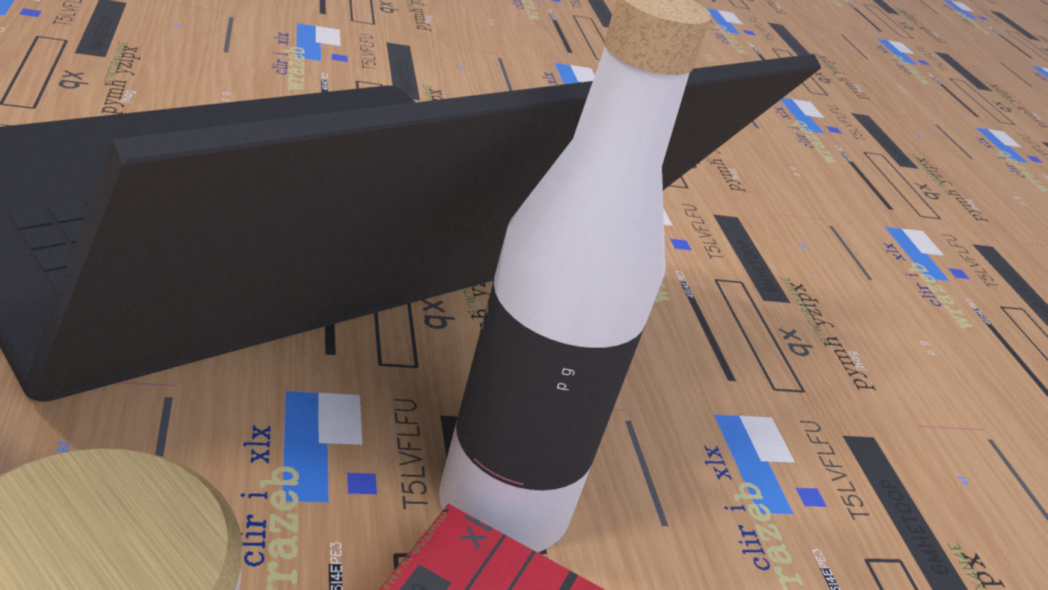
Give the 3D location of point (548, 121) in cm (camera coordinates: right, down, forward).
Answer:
(0.9, -6.5, 37.1)

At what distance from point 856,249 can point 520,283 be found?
1.444 feet

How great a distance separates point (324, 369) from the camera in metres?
0.482

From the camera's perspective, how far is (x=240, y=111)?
644 mm

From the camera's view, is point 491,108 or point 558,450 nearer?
point 491,108

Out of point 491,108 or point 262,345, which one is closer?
point 491,108

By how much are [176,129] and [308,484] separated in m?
0.288

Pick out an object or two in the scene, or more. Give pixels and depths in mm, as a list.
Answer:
- bottle (574, 287): 337 mm

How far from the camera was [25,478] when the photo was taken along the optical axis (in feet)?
0.847

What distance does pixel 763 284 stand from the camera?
64.5 cm

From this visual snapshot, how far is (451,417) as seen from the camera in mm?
475

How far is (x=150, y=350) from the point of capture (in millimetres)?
423

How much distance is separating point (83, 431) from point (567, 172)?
239 mm

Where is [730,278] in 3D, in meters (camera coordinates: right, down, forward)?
(0.135, -0.011, 0.641)

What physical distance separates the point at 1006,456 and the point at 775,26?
2.223 ft

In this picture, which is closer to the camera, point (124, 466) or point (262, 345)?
point (124, 466)

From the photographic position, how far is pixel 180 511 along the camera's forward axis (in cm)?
26.1

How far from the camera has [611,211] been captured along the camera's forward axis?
330 millimetres
